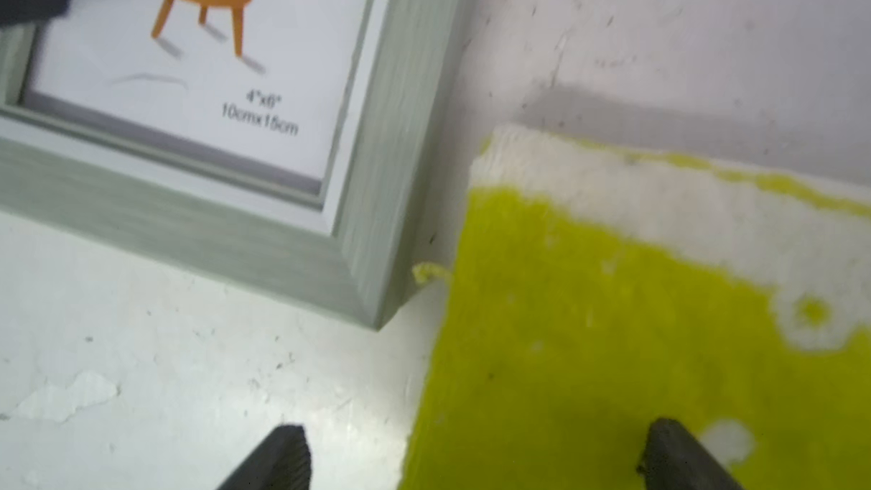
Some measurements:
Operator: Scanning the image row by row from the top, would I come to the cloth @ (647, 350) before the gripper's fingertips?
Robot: yes
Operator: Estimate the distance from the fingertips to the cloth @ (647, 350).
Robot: approximately 1.6 in
